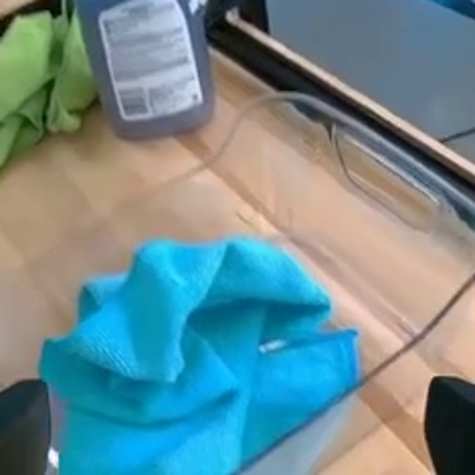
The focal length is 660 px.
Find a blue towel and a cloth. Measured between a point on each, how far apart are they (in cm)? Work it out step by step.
Blue towel: at (201, 364), depth ~ 35.4 cm
Cloth: at (21, 100), depth ~ 54.0 cm
Gap in the image plane ~ 24.5 cm
Depth gap = 54.0 - 35.4 = 18.6 cm
Distance = sqrt(gap in the image plane**2 + depth gap**2) = sqrt(24.5**2 + 18.6**2) = 30.8 cm
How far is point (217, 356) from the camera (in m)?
0.364
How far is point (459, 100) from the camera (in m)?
1.776
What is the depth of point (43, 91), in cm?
55.4
